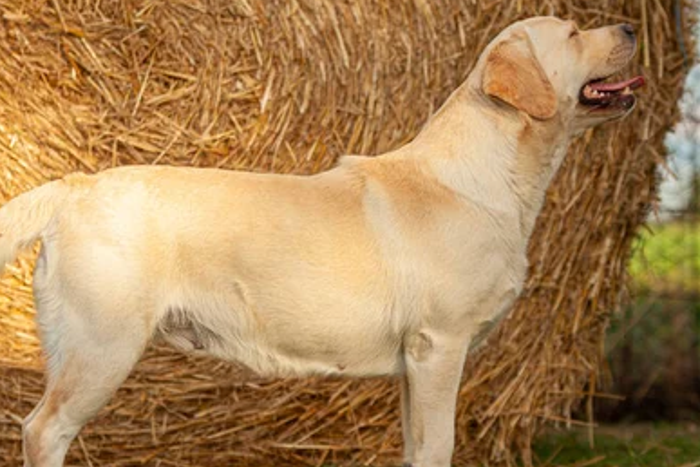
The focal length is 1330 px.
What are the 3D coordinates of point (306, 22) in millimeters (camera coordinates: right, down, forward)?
(-145, -704, 4450)

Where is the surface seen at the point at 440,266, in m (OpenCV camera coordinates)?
(0.24, 0.09, 3.55)

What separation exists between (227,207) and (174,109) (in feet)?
3.78

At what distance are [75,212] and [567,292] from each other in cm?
184

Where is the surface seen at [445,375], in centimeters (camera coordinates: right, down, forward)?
(26, 38, 355)

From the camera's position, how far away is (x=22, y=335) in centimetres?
415

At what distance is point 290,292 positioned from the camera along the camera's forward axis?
347 cm

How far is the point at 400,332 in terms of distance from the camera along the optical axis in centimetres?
358

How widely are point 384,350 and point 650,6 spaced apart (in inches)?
67.0

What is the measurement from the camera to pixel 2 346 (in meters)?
4.13

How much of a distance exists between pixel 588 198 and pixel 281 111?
1.07 meters

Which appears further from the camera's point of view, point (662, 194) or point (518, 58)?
point (662, 194)

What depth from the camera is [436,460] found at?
3.56 meters

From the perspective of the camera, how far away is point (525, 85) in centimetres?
363

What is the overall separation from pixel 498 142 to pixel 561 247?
86cm

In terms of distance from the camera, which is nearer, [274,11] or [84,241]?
[84,241]

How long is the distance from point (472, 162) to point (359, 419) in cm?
103

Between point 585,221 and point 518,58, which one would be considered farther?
point 585,221

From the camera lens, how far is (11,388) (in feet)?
13.4

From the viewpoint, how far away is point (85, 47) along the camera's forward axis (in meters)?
4.47

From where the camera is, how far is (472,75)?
147 inches
